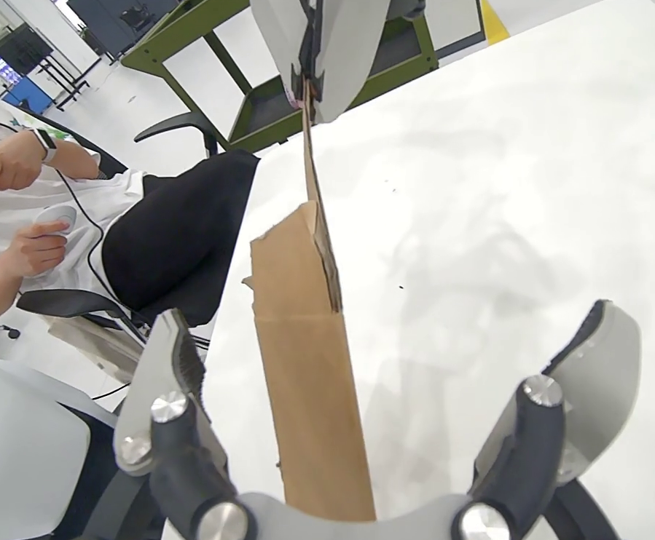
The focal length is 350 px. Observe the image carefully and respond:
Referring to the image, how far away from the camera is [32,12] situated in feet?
12.737

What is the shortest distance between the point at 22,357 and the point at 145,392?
2.362 m

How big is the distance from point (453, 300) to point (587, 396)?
0.230 meters

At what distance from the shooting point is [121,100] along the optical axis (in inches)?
130.02

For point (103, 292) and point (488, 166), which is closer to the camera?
point (488, 166)

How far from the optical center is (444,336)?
280 mm

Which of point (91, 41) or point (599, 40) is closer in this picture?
point (599, 40)

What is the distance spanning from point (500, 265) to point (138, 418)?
27.9 centimetres

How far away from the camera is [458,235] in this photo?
1.057 feet

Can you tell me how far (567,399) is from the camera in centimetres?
6.8

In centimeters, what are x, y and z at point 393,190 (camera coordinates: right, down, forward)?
(7.5, -9.5, 40.3)

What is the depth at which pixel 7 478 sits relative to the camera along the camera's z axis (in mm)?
365

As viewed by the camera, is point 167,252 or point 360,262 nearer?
point 360,262

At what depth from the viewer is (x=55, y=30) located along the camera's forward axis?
404.2cm

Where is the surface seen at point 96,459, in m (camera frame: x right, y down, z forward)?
(-0.321, 0.261, 0.488)

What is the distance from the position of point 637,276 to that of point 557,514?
9.25 inches

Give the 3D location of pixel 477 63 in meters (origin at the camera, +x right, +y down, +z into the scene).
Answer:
(0.197, -0.277, 0.439)

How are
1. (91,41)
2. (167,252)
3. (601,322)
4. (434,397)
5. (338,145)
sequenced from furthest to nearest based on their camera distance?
(91,41) → (167,252) → (338,145) → (434,397) → (601,322)

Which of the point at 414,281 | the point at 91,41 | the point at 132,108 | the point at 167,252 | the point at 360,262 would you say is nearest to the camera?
the point at 414,281

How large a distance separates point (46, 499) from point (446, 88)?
70.8cm

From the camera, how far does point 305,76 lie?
0.113 meters

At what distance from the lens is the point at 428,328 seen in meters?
0.291

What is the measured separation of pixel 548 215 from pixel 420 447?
225 mm
